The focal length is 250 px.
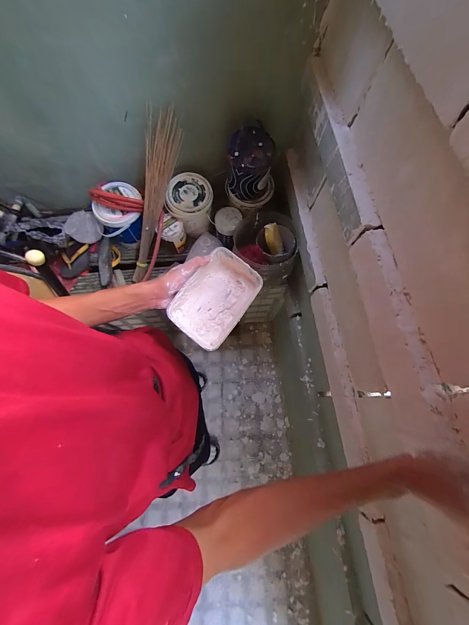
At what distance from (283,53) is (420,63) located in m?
0.525

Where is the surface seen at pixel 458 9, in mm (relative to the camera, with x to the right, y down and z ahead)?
(273, -370, 307)

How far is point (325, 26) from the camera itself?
629mm

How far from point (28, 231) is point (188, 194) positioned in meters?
0.545

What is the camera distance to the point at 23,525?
15.9cm

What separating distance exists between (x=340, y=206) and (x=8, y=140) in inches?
40.97

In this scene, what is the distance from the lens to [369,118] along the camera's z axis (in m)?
0.546

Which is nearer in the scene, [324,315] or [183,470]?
[183,470]

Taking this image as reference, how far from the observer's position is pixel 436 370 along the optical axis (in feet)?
1.402

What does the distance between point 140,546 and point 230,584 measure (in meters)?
1.357

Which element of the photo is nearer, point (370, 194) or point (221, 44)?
point (370, 194)

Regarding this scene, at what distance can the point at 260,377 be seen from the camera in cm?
144.2

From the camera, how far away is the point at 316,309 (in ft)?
2.612

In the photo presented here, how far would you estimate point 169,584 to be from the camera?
0.752ft

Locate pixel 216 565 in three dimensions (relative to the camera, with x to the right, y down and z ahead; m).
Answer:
(-0.021, 0.299, 0.297)

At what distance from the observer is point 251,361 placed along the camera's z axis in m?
1.469

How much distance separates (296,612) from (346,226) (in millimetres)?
1604

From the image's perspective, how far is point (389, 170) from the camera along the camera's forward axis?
49.3cm

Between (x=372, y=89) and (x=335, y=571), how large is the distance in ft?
5.563

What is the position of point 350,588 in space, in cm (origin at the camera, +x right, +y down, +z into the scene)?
(35.7, 84.9, 77.2)

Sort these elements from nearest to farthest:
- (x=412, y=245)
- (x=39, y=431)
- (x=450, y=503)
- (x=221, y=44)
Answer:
1. (x=39, y=431)
2. (x=450, y=503)
3. (x=412, y=245)
4. (x=221, y=44)

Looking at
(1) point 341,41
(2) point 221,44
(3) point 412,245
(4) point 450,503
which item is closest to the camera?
(4) point 450,503

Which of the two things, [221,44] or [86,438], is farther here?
[221,44]
